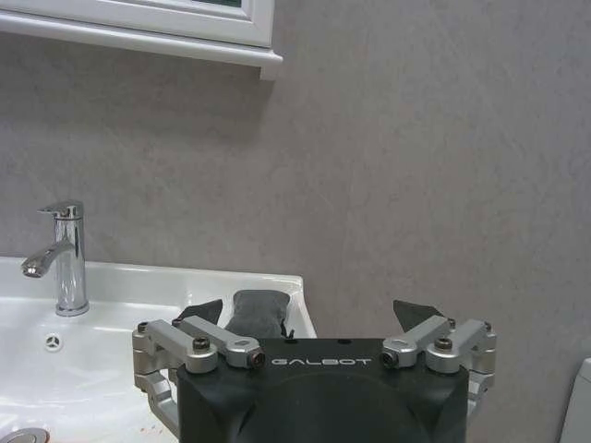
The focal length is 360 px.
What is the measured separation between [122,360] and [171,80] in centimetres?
46.8

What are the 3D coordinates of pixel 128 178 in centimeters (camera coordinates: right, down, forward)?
(-28.9, -8.2, 63.4)

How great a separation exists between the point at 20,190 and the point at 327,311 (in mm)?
604

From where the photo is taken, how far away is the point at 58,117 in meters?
0.601

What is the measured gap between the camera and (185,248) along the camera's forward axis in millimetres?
672

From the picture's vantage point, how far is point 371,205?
2.291 ft

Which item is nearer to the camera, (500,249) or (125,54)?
(125,54)

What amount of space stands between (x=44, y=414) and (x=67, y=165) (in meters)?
0.394

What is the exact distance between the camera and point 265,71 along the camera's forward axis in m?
0.588

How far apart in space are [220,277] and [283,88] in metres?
0.363

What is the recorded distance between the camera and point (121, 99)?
60.8cm

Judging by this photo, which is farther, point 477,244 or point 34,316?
point 477,244

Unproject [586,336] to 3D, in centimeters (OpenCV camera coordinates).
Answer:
(66.3, 25.1, 79.6)

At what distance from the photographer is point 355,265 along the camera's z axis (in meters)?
0.720

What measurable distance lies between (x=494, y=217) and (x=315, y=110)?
426 millimetres

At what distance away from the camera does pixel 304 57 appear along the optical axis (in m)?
0.631

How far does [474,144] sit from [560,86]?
0.682 ft

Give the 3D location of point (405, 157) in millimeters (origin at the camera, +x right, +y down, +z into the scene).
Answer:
(220, -130, 687)

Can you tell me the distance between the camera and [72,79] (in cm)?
59.3

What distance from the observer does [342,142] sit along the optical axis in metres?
0.668
